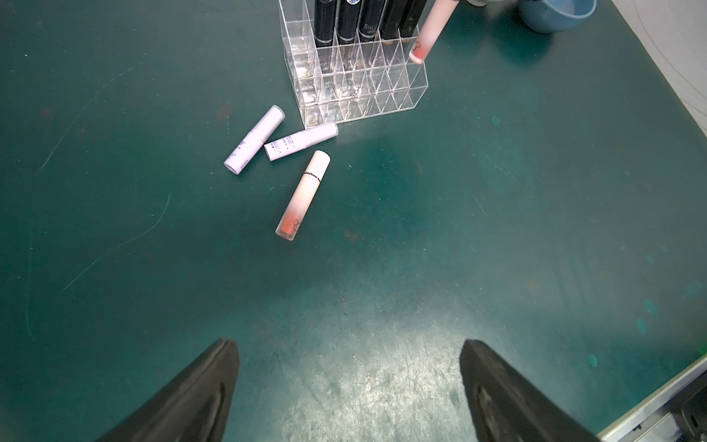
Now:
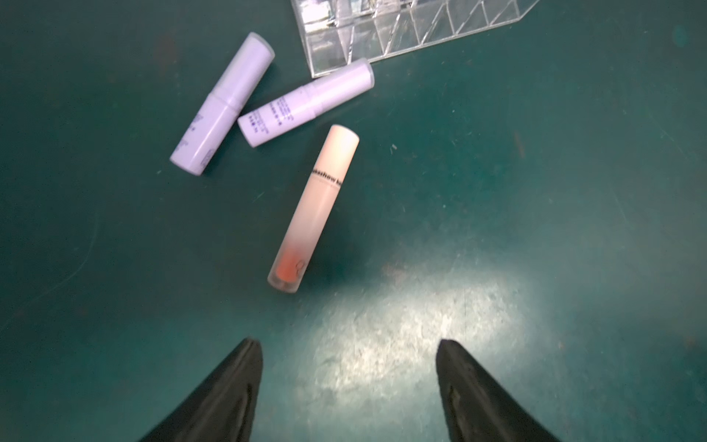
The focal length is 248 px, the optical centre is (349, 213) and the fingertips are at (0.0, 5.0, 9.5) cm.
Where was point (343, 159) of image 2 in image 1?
[322, 168]
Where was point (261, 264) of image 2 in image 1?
[270, 228]
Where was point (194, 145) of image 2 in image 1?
[238, 156]
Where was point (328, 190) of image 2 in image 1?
[313, 183]
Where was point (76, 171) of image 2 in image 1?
[160, 170]
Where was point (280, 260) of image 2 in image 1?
[283, 220]
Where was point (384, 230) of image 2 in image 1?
[345, 210]
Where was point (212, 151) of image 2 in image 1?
[247, 161]
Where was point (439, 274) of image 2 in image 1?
[378, 237]
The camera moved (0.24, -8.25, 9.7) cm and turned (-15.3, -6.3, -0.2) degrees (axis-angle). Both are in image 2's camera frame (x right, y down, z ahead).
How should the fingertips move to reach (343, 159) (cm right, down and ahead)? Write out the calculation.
Same point in image 1: (322, 168)
Lens distortion: small
With the camera's turn undone = (322, 168) rotated by (15.3, 6.3, 0.2) degrees = (349, 95)
Disparity in y = 95 - 159 = -64 px
Pixels from centre = 95 - 213 = -118 px
Depth = (focal length × move down - pixels from centre × move ahead) / disparity = (248 × (-8.25) - (-118) × 9.7) / (-64) = (-2046 - (-1144.6)) / (-64) = -901.4 / (-64) = 14.1 cm
Right of the camera ≈ -0.3 cm
Down from the camera ≈ -2.9 cm
From the fingertips = (right, down, depth) - fingertips = (-0.3, -2.9, 14.1) - (0.0, 5.0, 9.5) = (-0.3, -7.9, 4.6) cm
Between the fingers? no
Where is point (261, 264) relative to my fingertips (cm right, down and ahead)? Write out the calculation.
Same point in image 1: (270, 228)
Lens distortion: small
With the camera's turn undone = (270, 228) rotated by (15.3, 6.3, 0.2) degrees = (298, 161)
Disparity in y = 161 - 264 = -103 px
Pixels from centre = 161 - 213 = -52 px
Depth = (focal length × move down - pixels from centre × move ahead) / disparity = (248 × (-8.25) - (-52) × 9.7) / (-103) = (-2046 - (-504.4)) / (-103) = -1541.6 / (-103) = 15.0 cm
Right of the camera ≈ -5.3 cm
Down from the camera ≈ 2.9 cm
From the fingertips = (right, down, depth) - fingertips = (-5.3, 2.9, 15.0) - (0.0, 5.0, 9.5) = (-5.3, -2.1, 5.5) cm
Between the fingers? no
